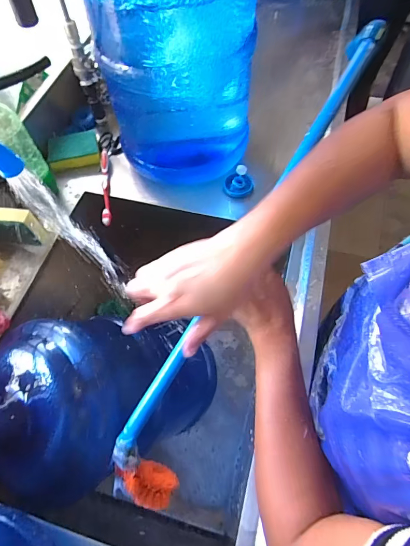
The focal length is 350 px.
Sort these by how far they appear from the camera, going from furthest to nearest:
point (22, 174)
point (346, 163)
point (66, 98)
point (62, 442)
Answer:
point (66, 98) → point (62, 442) → point (346, 163) → point (22, 174)

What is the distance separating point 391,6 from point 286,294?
1.264 metres

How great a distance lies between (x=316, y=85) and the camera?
0.823 meters

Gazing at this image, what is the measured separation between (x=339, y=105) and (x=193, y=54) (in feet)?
0.766

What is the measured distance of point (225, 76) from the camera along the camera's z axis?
0.578 metres

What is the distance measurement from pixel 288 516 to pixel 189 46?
590 millimetres

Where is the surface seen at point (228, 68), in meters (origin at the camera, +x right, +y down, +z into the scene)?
(0.038, -0.326, 0.560)

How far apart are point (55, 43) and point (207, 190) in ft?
1.457

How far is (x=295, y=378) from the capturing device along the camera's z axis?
0.370 m

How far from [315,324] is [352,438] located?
293mm

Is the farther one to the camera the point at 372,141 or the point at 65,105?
the point at 65,105

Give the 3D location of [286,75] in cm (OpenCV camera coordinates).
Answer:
(19.7, -47.8, 85.4)

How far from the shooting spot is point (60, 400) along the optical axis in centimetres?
46.5

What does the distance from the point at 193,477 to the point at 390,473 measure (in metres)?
0.633

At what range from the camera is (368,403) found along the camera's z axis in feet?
0.805

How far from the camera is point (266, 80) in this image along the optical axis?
2.774 feet

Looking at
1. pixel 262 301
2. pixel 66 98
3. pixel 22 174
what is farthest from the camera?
pixel 66 98

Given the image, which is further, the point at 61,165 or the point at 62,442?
the point at 61,165

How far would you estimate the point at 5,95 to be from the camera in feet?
2.359

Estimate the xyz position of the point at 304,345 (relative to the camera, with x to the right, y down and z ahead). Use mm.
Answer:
(155, 114, 546)

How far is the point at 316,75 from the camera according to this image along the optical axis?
2.762ft

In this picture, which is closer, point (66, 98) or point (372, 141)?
point (372, 141)

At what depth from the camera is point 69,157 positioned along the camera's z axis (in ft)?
2.329
